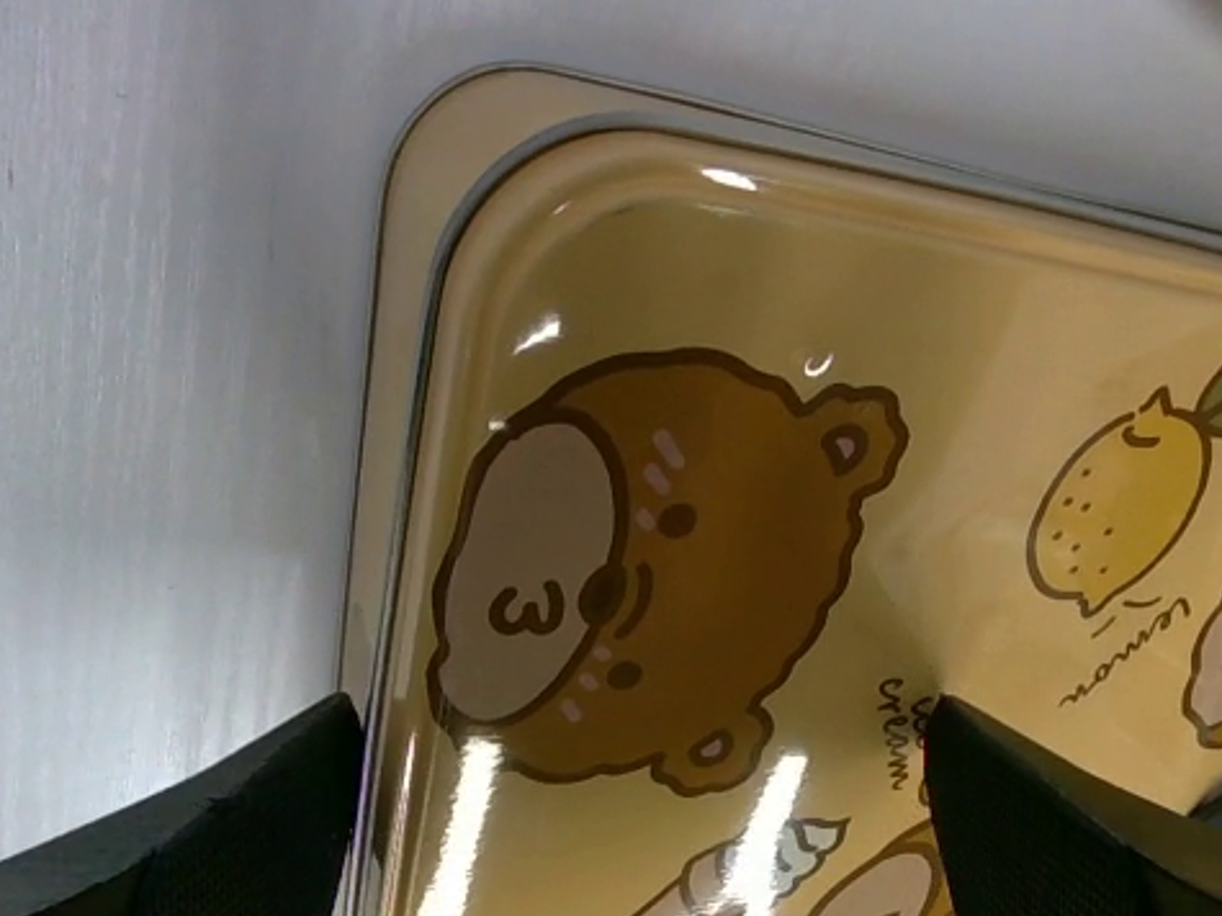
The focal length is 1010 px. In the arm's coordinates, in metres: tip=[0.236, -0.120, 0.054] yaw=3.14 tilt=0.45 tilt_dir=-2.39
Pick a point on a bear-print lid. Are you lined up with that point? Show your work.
Bear-print lid: pixel (778, 436)
Going straight down, the gripper lands at: (641, 731)
Error right in the picture ≈ 0.011 m
Error up in the picture ≈ 0.052 m
Picture right, in the arm's axes = (cos(yaw), sin(yaw)) = (cos(3.14), sin(3.14)) = (-1.000, 0.002)
Picture up, in the arm's axes = (-sin(yaw), cos(yaw)) = (-0.002, -1.000)
Move = error right · picture right + error up · picture up = 0.011 · (-1.000, 0.002) + 0.052 · (-0.002, -1.000) = (-0.011, -0.052) m
Goal = tip + move = (0.236, -0.120) + (-0.011, -0.052) = (0.225, -0.172) m
Distance to move = √((-0.011)² + (-0.052)²) = 0.053 m
Lined up (within 0.02 m)? 0.053 ≥ 0.02, so no
